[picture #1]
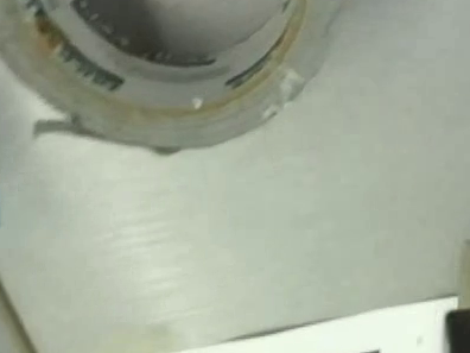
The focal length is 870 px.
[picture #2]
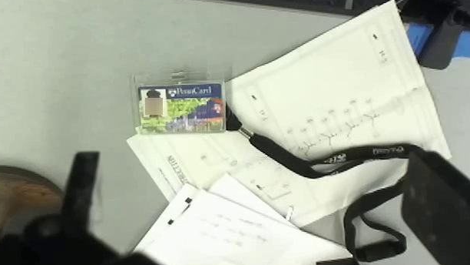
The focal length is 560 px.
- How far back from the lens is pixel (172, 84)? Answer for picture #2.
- approximately 57.1 centimetres
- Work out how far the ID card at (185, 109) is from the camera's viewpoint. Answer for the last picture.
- approximately 57.6 centimetres
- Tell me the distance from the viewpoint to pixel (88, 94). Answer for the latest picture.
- approximately 56.2 centimetres
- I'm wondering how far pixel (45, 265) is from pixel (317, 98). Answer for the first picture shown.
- approximately 12.2 centimetres
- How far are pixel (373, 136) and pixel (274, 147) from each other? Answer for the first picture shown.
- approximately 3.6 centimetres
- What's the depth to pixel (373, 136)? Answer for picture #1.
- approximately 31.1 centimetres
